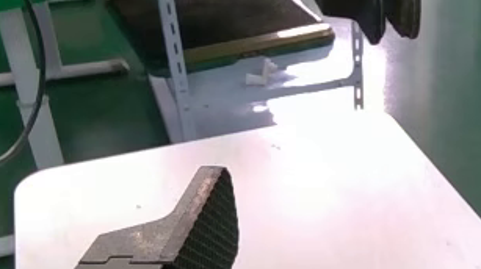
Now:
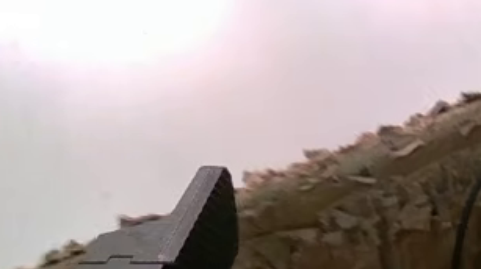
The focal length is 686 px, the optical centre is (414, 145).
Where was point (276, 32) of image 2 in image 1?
[273, 250]
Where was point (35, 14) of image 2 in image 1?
[78, 220]
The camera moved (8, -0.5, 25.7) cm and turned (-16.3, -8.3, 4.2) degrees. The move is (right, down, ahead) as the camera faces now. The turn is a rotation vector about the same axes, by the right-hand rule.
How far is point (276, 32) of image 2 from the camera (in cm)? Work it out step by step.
Match in image 1: (273, 250)
Lens distortion: small
With the camera's turn undone = (273, 250) rotated by (16.3, 8.3, -4.2) degrees = (376, 59)
Shift in x = 376 − 276 = 100 px
Pixels from centre = 376 − 414 = -38 px
Depth = (focal length × move right − pixels from centre × move ahead) ÷ shift = (686 × 8 − (-38) × 25.7) ÷ 100 = (5488 − (-976.6)) ÷ 100 = 6464.6 ÷ 100 = 64.6 cm
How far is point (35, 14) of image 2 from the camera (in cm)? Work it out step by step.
Match in image 1: (78, 220)
Lens distortion: small
With the camera's turn undone = (78, 220) rotated by (16.3, 8.3, -4.2) degrees = (192, 44)
Shift in x = 192 − 35 = 157 px
Pixels from centre = 192 − 414 = -222 px
Depth = (focal length × move right − pixels from centre × move ahead) ÷ shift = (686 × 8 − (-222) × 25.7) ÷ 157 = (5488 − (-5705.4)) ÷ 157 = 11193.4 ÷ 157 = 71.3 cm
